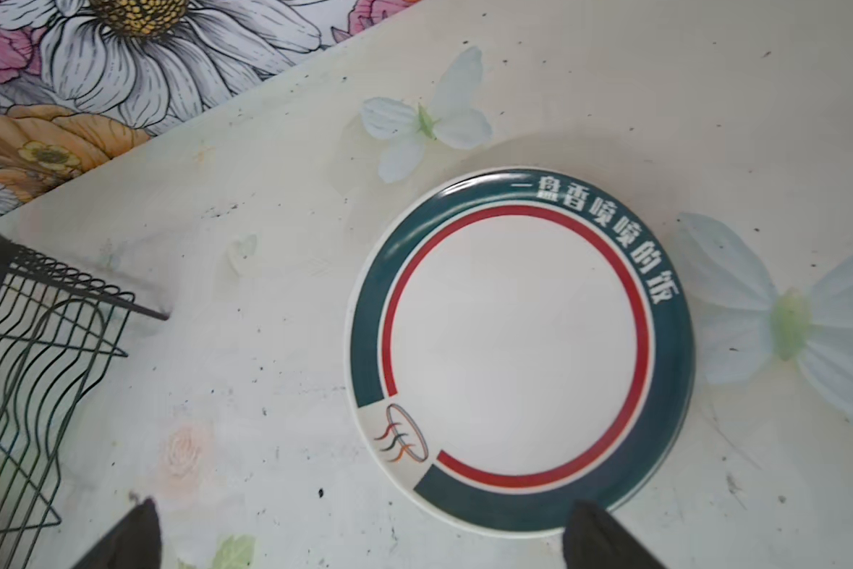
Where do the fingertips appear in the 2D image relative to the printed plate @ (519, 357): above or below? In the 2D image, the fingertips are below the printed plate @ (519, 357).
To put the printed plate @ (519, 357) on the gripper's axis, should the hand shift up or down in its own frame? Shift down.
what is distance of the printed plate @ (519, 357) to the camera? Approximately 26 cm.
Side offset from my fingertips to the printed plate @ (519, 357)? 9 cm to the right, approximately.
